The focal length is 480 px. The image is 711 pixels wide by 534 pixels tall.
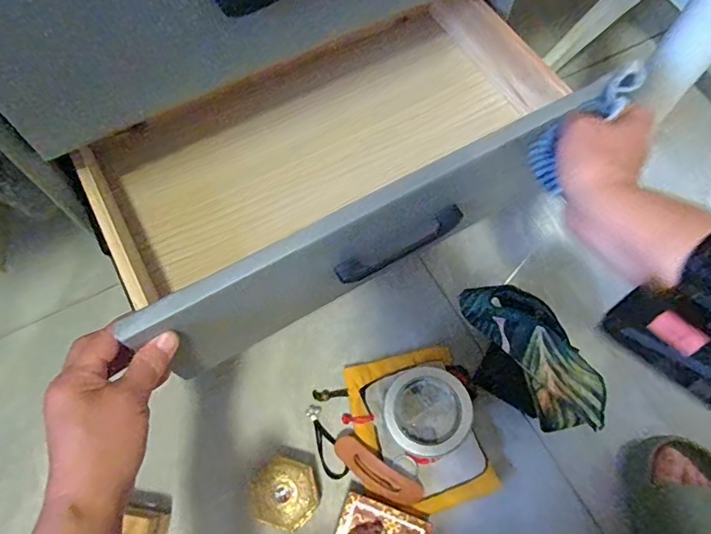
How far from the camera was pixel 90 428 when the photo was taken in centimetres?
27.3

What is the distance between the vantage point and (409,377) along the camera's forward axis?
19.56 inches

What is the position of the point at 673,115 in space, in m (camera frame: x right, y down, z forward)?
(0.459, -0.218, 0.713)

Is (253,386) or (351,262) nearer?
(351,262)

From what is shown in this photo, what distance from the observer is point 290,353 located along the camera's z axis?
572 mm

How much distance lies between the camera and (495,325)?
52.9 centimetres

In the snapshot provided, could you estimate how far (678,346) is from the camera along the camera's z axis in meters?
0.258

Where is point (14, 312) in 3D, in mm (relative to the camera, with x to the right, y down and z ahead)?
(-433, 58, 600)

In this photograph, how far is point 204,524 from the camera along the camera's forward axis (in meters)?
0.505

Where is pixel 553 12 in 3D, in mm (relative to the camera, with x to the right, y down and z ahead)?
(316, -407, 787)

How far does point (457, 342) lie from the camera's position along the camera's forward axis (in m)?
0.594

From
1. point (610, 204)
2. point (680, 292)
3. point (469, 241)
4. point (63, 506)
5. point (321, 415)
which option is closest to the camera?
point (63, 506)

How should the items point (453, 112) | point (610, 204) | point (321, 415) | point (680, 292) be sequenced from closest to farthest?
point (680, 292) < point (610, 204) < point (453, 112) < point (321, 415)

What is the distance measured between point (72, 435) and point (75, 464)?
16mm

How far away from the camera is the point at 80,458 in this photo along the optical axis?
263 millimetres

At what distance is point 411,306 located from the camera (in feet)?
2.008

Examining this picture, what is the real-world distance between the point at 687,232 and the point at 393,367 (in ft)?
1.112

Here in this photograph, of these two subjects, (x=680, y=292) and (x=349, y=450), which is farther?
(x=349, y=450)

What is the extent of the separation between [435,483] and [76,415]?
37.1cm

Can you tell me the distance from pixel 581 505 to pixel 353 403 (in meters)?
0.263

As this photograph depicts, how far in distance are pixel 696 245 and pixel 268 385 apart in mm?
435

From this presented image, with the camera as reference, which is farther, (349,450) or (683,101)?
(683,101)

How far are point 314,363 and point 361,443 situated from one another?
107mm
